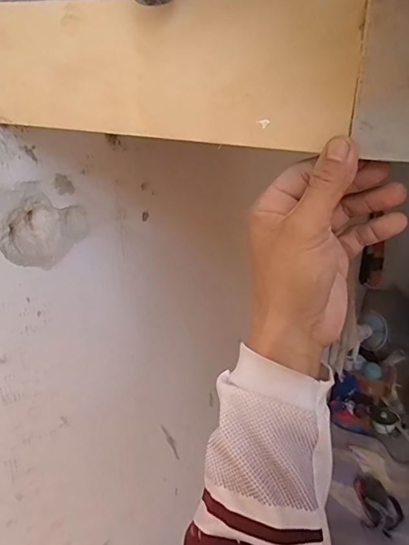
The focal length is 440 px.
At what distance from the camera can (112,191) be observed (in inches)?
21.28

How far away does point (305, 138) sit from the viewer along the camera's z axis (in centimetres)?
27.1

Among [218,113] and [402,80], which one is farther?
[218,113]

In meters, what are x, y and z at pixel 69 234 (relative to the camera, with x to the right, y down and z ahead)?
(-0.152, -0.043, 0.492)

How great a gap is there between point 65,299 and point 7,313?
0.083 metres

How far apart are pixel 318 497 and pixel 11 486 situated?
35.7 centimetres

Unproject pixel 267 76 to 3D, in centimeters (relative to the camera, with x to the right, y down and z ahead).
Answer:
(3.9, -12.2, 26.8)

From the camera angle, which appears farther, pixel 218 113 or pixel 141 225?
pixel 141 225

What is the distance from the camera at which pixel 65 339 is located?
50.9 centimetres

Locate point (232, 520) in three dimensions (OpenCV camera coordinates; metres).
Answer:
(0.016, 0.141, 0.252)

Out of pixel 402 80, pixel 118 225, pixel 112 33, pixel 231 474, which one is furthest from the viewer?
pixel 118 225

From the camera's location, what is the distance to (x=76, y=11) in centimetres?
30.7

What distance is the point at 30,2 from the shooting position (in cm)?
32.0

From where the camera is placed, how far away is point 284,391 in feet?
0.842

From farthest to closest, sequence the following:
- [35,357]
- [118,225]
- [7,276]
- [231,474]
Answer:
[118,225]
[35,357]
[7,276]
[231,474]

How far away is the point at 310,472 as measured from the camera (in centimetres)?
26.2

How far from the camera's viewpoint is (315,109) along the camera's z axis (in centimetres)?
26.4

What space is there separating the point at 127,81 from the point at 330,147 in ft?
0.505

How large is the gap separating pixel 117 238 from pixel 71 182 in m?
0.118

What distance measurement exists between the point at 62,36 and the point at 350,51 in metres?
0.209

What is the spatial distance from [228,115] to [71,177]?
9.74 inches

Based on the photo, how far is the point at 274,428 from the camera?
255 millimetres

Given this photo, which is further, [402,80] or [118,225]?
[118,225]
